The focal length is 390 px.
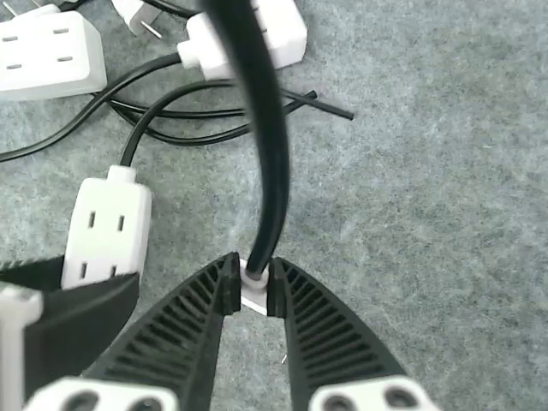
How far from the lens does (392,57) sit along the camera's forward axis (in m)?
0.189

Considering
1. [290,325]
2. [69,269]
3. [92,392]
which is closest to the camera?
[92,392]

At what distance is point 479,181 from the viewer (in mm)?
178

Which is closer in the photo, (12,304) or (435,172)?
(12,304)

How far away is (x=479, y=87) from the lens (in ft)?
0.603

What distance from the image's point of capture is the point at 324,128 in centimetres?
18.6

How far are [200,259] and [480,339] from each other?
12.9 centimetres

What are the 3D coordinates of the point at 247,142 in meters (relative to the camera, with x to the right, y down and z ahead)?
(-0.017, -0.031, 0.187)

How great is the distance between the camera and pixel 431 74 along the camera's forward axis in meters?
0.186

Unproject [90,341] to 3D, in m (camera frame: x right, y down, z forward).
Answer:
(-0.062, 0.044, 0.125)

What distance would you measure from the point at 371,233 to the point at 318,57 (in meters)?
0.090

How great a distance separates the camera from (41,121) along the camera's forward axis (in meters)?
0.195

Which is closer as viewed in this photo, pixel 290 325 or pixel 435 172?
pixel 290 325

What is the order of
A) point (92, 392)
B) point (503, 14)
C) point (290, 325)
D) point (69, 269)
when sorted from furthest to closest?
point (503, 14) > point (69, 269) > point (290, 325) > point (92, 392)

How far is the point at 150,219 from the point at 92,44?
0.266ft

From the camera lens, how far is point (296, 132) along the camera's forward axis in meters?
0.186

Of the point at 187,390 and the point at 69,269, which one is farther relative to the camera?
the point at 69,269

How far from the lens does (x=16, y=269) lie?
146 mm

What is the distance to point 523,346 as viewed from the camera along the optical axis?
0.549 ft

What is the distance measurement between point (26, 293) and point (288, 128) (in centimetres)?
12.5

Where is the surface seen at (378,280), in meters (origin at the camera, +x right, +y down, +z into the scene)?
(0.043, 0.034, 0.175)

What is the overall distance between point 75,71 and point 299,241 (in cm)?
12.1

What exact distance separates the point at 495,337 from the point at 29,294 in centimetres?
17.7
